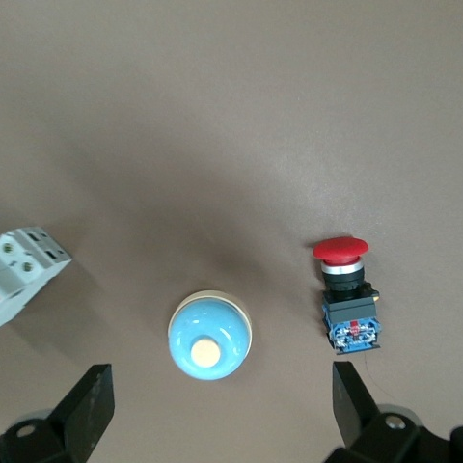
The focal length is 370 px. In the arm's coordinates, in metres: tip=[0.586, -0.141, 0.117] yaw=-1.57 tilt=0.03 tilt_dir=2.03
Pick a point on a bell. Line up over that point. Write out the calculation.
Bell: at (210, 336)
Going straight down, the gripper lands at: (236, 289)
Gap right in the image: about -0.016 m
Gap up in the image: about -0.022 m
Image right, in the arm's axes = (cos(yaw), sin(yaw)) = (cos(-1.57), sin(-1.57)) = (0.001, -1.000)
Image up, in the arm's axes = (-sin(yaw), cos(yaw)) = (1.000, 0.001)
Move = gap right * image right + gap up * image up = -0.016 * (0.001, -1.000) + (-0.022) * (1.000, 0.001) = (-0.022, 0.016) m
Target = tip + move = (0.586, -0.141) + (-0.022, 0.016) = (0.564, -0.125) m
Distance to move = sqrt((-0.022)^2 + 0.016^2) = 0.027 m
Lined up already (within 0.02 m)? 0.027 >= 0.02, so no
